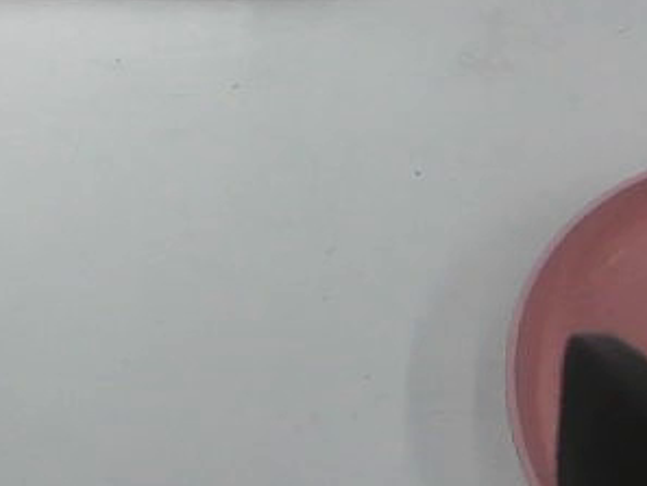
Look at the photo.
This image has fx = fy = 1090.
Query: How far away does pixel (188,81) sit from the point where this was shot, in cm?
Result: 50.1 cm
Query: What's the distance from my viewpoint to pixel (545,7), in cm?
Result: 51.3 cm
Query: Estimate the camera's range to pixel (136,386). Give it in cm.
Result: 40.2 cm
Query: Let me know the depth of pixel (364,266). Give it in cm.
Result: 42.6 cm
